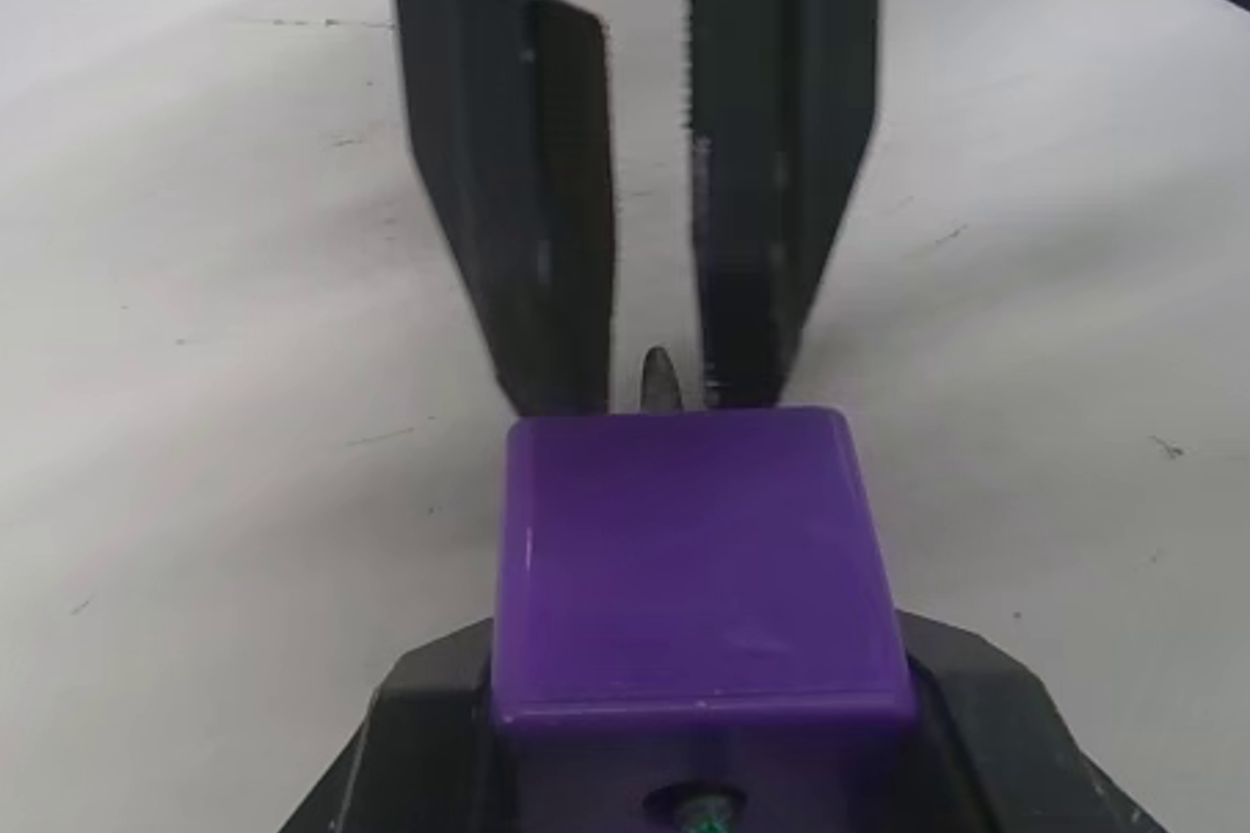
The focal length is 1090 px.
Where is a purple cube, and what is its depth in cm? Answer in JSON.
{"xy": [699, 635], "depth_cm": 7.6}
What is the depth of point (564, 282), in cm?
9.8
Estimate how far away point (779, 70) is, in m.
0.09
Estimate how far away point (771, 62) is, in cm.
8.9
